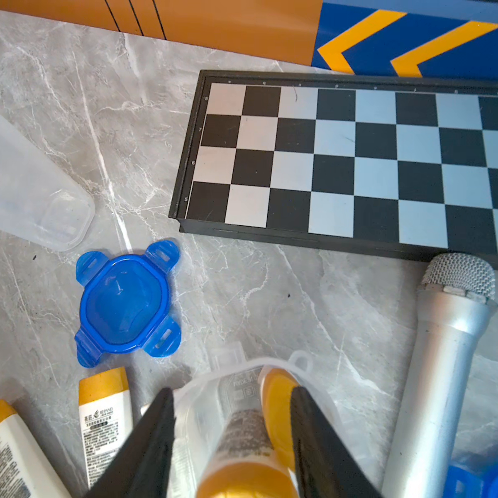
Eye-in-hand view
Prompt: Need the left-right offset of the chessboard at (369, 164) wrt the fingertips.
Options: 0.118 m to the right | 0.118 m to the left
Response: 0.118 m to the right

Prompt: Need the left-right offset of the silver microphone at (445, 344) wrt the fingertips.
Options: 0.153 m to the right | 0.153 m to the left
Response: 0.153 m to the right

Prompt: From the camera's perspective on the wrist, up or down to point at the chessboard at (369, 164)?
Options: down | up
Response: up

Prompt: Estimate depth: the chessboard at (369, 164).
Options: 0.379 m | 0.587 m | 0.245 m | 0.910 m
Response: 0.245 m

Prompt: Given the gripper's current pointing direction, how far ahead of the fingertips is the silver microphone at (445, 344)?
Options: 0.052 m | 0.087 m
Response: 0.087 m

